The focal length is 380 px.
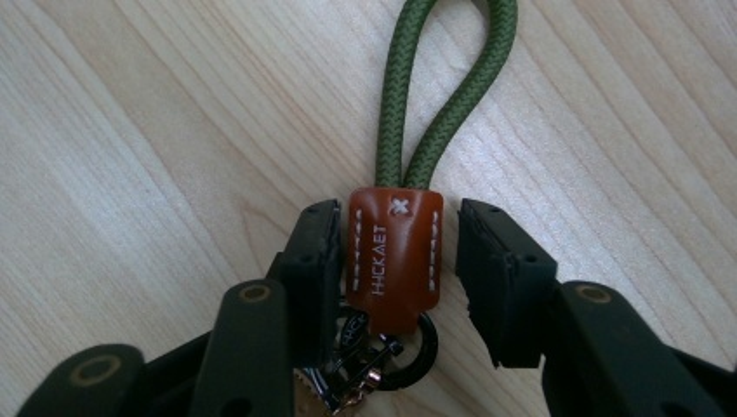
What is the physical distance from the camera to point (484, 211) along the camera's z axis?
85 millimetres

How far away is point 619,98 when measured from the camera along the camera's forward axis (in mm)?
108

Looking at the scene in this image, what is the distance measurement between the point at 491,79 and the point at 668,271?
3.04 inches

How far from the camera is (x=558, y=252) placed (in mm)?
110

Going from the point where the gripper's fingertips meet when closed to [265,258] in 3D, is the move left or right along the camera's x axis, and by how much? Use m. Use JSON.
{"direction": "left", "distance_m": 0.039}

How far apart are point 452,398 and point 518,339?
52 mm

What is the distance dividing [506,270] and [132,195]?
0.344 feet

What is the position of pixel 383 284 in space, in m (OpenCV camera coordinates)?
(0.004, 0.020, 0.098)

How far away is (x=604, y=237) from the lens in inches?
4.33

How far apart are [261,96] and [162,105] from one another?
29 millimetres

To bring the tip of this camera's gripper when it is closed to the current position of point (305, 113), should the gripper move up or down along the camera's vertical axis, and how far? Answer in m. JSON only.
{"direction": "up", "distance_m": 0.034}

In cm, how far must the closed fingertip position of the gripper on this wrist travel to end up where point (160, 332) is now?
7.8

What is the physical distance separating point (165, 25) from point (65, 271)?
7.9 centimetres

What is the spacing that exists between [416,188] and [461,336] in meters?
0.05

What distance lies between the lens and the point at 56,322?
0.11 meters

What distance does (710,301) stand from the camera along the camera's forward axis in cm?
11.0

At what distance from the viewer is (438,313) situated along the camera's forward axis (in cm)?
11.2

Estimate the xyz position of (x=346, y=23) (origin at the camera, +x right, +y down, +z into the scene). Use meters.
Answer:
(-0.006, -0.053, 0.108)

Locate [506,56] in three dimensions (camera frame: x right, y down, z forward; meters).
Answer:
(0.038, -0.041, 0.103)

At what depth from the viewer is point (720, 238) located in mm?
109

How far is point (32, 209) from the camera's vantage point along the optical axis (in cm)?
11.2

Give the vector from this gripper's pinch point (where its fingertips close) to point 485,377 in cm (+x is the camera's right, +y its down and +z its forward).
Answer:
(2.6, 4.4, 0.0)
